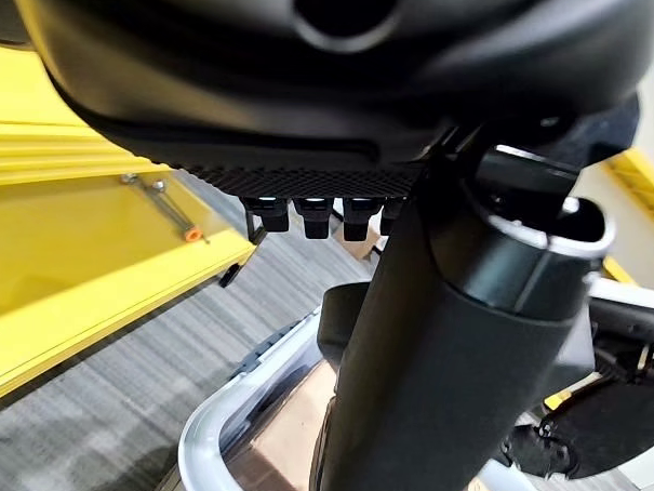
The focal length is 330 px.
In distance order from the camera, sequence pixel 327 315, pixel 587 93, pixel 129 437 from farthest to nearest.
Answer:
1. pixel 129 437
2. pixel 327 315
3. pixel 587 93

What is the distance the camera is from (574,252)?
0.042 metres

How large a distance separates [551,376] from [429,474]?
0.247ft

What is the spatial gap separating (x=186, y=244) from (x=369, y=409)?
797 millimetres

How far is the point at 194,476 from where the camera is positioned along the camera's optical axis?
23.7cm

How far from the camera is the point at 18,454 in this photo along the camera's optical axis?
0.517 m

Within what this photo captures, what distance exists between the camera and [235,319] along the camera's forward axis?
0.986 metres

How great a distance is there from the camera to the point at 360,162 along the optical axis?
2.40 inches

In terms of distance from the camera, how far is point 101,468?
56.7 cm

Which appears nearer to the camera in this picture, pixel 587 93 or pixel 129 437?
pixel 587 93

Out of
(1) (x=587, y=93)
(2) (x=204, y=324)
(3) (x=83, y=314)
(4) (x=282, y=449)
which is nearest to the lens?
(1) (x=587, y=93)

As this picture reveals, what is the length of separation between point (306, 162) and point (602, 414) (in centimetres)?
19.5

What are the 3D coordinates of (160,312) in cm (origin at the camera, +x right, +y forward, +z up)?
(-42.7, 85.6, -17.2)

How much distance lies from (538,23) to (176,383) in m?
0.868

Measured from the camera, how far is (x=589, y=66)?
0.145 ft

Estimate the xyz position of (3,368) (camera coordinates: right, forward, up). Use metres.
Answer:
(-0.407, 0.419, -0.155)

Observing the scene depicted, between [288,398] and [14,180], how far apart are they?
1.180ft

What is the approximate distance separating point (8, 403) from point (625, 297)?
836 mm

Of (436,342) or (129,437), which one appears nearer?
(436,342)

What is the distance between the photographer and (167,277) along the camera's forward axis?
68.0 centimetres

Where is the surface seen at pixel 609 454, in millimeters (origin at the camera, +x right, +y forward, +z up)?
(140, 151, -104)

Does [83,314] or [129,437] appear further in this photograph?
[129,437]

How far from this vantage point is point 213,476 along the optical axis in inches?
9.41
